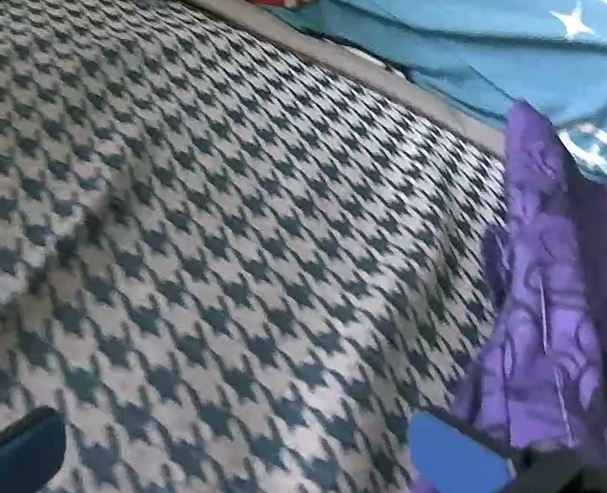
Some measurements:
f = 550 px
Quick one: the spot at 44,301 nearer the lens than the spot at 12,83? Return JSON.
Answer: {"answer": true}
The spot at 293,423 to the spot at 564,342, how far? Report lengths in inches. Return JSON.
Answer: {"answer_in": 4.9}
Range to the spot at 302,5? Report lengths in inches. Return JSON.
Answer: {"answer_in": 19.3}
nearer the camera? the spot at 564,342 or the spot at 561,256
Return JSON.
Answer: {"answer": "spot at 564,342"}
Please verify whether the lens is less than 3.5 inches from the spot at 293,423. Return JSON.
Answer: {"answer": false}
